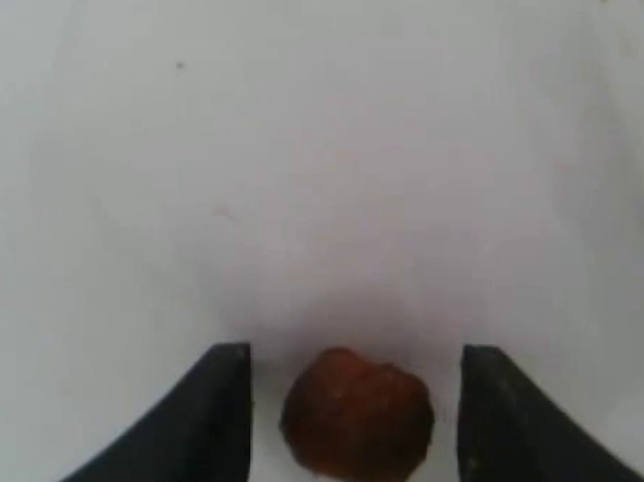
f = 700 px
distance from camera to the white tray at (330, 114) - 0.107 metres.
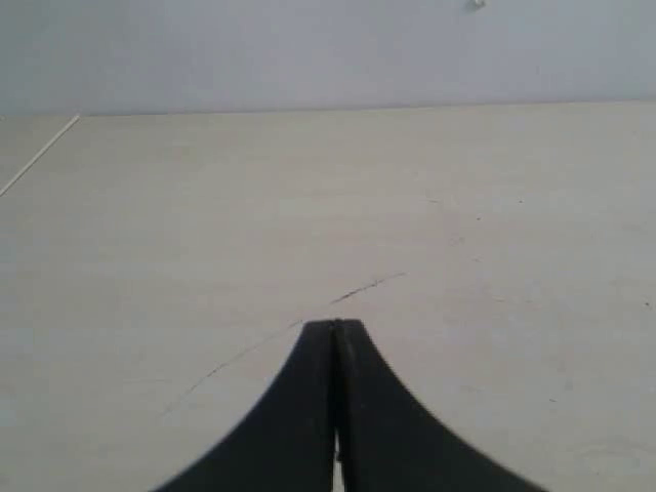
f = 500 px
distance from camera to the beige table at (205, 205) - 0.484 metres.
